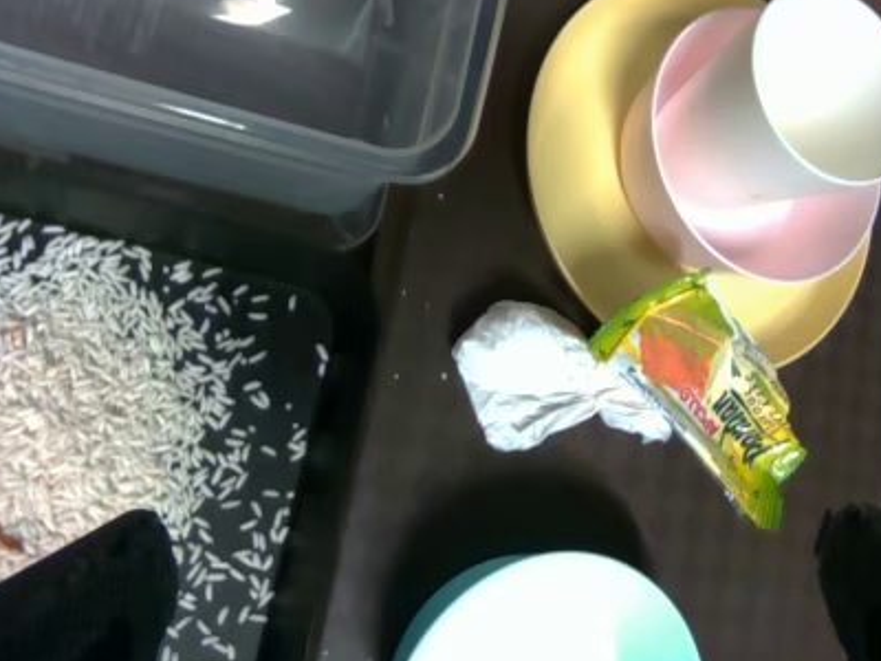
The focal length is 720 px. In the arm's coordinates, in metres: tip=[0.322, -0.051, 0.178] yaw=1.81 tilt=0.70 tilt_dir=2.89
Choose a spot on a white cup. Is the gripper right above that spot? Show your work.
White cup: pixel (787, 124)
Going straight down, the gripper lands at: (304, 451)
Offset right in the image ≈ 0.158 m
Offset up in the image ≈ 0.121 m
Image right, in the arm's axes = (cos(yaw), sin(yaw)) = (cos(1.81), sin(1.81)) = (-0.237, 0.972)
Image up, in the arm's axes = (-sin(yaw), cos(yaw)) = (-0.972, -0.237)
Move = offset right · image right + offset up · image up = 0.158 · (-0.237, 0.972) + 0.121 · (-0.972, -0.237) = (-0.155, 0.125) m
Target = tip + move = (0.322, -0.051) + (-0.155, 0.125) = (0.167, 0.074) m
Length of the move = √((-0.155)² + 0.125²) = 0.199 m
Lined up (within 0.02 m)? 0.199 ≥ 0.02, so no
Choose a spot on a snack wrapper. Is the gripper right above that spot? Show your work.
Snack wrapper: pixel (675, 342)
Going straight down, the gripper lands at: (304, 451)
Offset right in the image ≈ 0.133 m
Offset up in the image ≈ 0.042 m
Image right, in the arm's axes = (cos(yaw), sin(yaw)) = (cos(1.81), sin(1.81)) = (-0.237, 0.972)
Image up, in the arm's axes = (-sin(yaw), cos(yaw)) = (-0.972, -0.237)
Move = offset right · image right + offset up · image up = 0.133 · (-0.237, 0.972) + 0.042 · (-0.972, -0.237) = (-0.072, 0.119) m
Target = tip + move = (0.322, -0.051) + (-0.072, 0.119) = (0.250, 0.068) m
Length of the move = √((-0.072)² + 0.119²) = 0.139 m
Lined up (within 0.02 m)? 0.139 ≥ 0.02, so no
